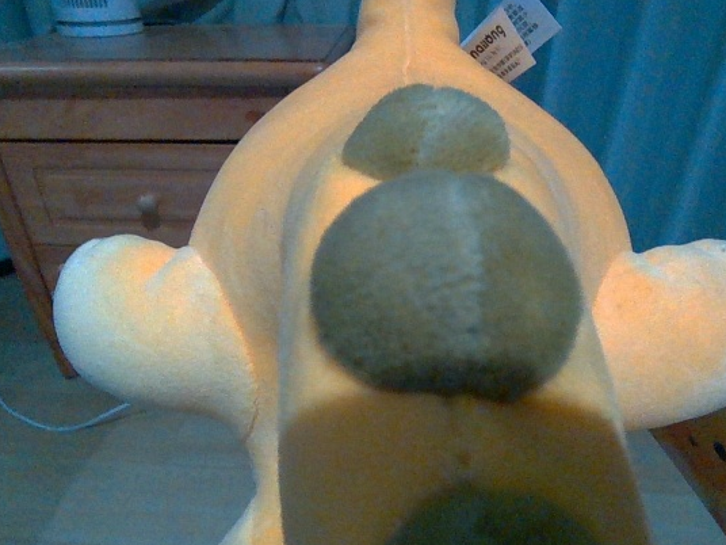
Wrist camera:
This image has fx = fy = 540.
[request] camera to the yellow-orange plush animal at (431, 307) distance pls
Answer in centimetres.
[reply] ~5.2 centimetres
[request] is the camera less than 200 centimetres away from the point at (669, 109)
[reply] yep
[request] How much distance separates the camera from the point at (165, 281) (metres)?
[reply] ~0.123 metres
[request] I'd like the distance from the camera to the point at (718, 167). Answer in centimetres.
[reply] ~89.2 centimetres
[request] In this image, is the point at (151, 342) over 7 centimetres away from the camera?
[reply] yep
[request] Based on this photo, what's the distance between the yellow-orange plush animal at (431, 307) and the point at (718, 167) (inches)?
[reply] ~40.9 inches
